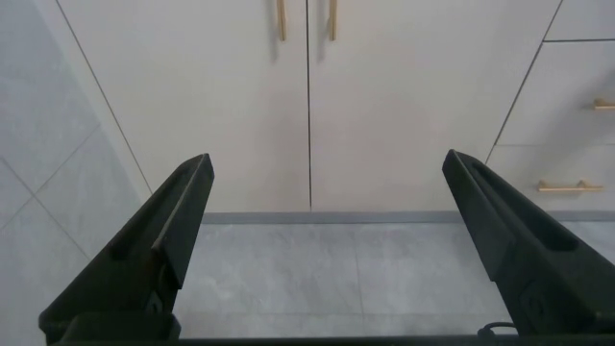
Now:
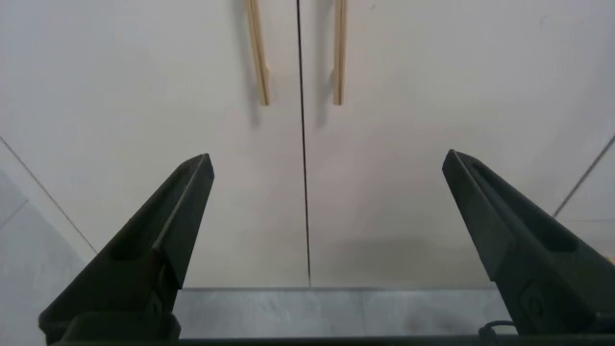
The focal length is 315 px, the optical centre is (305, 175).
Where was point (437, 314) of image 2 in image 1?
[414, 240]
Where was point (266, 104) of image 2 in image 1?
[283, 39]
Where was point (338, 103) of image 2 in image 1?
[332, 37]
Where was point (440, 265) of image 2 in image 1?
[413, 190]
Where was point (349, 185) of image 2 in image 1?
[339, 108]
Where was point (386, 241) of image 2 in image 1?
[369, 163]
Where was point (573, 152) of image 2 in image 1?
[497, 82]
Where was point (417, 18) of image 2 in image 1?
out of view
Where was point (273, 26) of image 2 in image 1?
out of view
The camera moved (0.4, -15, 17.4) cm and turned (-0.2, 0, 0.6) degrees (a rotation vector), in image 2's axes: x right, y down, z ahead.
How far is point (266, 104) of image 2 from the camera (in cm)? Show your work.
In image 1: (283, 39)
Lens distortion: small
Without the rotation = (283, 39) rotated by (0.2, 0, -0.6) degrees = (282, 38)
Disparity in y = 38 - 104 = -66 px
Pixels from centre = 38 - 175 = -137 px
Depth = (focal length * move down - pixels from centre * move ahead) / disparity = (315 * (-15) - (-137) * 17.4) / (-66) = (-4725 - (-2383.8)) / (-66) = -2341.2 / (-66) = 35.5 cm
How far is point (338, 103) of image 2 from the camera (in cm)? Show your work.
In image 1: (332, 37)
Lens distortion: small
Without the rotation = (332, 37) rotated by (0.2, 0, -0.6) degrees = (331, 35)
Disparity in y = 35 - 103 = -68 px
Pixels from centre = 35 - 175 = -140 px
Depth = (focal length * move down - pixels from centre * move ahead) / disparity = (315 * (-15) - (-140) * 17.4) / (-68) = (-4725 - (-2436)) / (-68) = -2289 / (-68) = 33.7 cm
